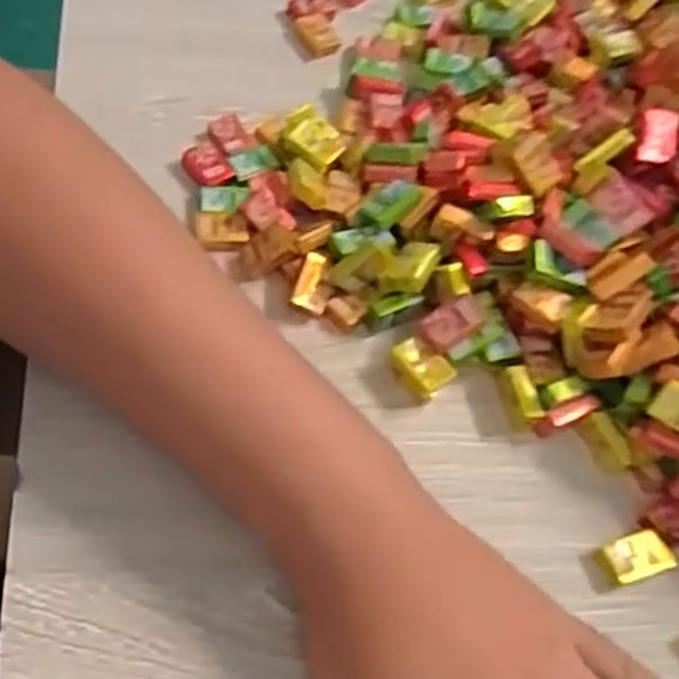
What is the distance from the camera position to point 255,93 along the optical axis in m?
0.482

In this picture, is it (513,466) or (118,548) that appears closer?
(118,548)

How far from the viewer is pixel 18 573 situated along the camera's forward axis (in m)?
0.320

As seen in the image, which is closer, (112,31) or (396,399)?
(396,399)

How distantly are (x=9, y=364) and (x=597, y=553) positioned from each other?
29.60 inches

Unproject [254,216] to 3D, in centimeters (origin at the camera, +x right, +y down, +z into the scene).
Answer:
(-4.3, -6.1, 42.0)

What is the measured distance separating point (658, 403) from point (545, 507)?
63 millimetres

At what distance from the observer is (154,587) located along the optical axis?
0.331 meters

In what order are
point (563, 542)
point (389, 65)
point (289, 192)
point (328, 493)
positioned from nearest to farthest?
point (328, 493), point (563, 542), point (289, 192), point (389, 65)

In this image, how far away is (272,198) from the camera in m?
0.422

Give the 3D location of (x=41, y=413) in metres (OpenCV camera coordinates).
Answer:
(-0.130, 0.033, 0.356)

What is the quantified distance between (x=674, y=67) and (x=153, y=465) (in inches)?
13.73

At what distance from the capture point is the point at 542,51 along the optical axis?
1.655 feet

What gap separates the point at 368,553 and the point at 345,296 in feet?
0.480

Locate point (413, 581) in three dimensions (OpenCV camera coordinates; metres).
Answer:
(0.024, 0.083, 0.304)

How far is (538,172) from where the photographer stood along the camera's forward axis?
41.4 centimetres

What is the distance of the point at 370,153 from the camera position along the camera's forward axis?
44.2cm

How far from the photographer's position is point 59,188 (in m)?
0.298

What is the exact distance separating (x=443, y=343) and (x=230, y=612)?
0.497 feet

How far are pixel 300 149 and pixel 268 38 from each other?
0.366 feet

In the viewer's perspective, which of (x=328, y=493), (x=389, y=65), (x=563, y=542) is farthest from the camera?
(x=389, y=65)

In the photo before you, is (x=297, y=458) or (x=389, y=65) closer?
(x=297, y=458)

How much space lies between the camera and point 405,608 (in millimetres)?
300
